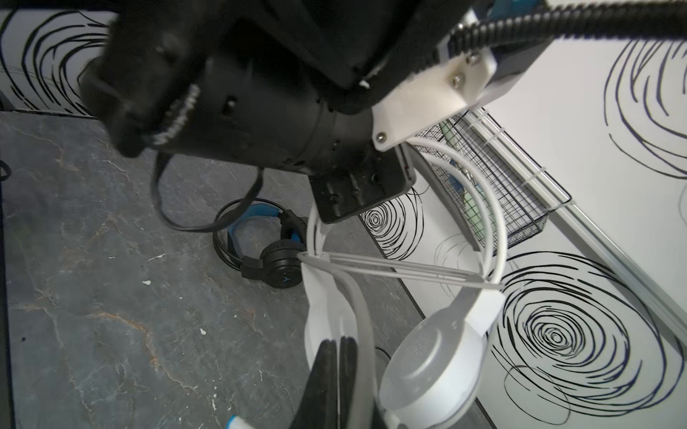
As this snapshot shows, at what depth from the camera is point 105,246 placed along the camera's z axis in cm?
38.7

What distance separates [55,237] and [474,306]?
56.0cm

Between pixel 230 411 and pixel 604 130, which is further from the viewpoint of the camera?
pixel 604 130

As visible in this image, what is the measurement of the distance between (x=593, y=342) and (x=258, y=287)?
2.245 feet

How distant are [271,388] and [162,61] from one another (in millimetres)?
459

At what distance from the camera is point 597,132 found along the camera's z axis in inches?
17.26

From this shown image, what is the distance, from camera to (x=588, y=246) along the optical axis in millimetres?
470

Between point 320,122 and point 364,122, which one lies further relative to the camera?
point 364,122

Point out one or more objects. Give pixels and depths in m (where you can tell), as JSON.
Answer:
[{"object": "ear cup", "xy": [434, 363], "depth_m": 0.181}, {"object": "white cable", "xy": [390, 273]}, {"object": "black headphones", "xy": [271, 257], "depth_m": 0.445}]

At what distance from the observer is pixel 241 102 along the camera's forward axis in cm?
7.4

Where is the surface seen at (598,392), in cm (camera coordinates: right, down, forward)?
(53.5, 34.1, 48.7)

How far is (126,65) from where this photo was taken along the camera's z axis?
7.0 cm

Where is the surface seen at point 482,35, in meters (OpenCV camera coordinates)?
(0.061, -0.069, 0.099)

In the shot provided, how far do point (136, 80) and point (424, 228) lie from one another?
0.714 m

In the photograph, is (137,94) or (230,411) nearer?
(137,94)

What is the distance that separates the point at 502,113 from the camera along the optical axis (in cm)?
53.2

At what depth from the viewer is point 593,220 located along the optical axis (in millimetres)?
455

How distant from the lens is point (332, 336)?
4.23 inches
